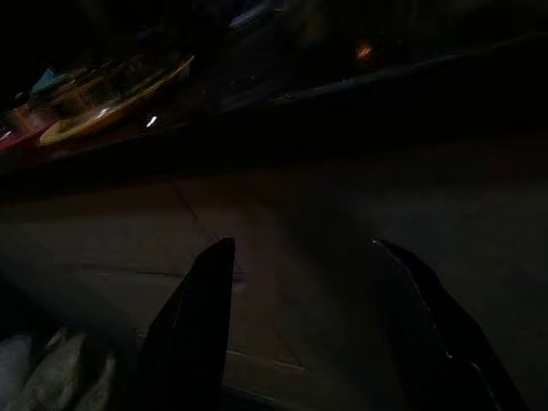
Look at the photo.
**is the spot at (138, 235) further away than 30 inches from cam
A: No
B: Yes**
A

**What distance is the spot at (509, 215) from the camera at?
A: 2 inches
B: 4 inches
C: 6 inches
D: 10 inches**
D

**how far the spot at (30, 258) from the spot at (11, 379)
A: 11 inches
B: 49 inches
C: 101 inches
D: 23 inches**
A

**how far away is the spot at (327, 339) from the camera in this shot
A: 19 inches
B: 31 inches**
A

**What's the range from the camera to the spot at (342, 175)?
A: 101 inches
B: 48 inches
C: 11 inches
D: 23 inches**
C

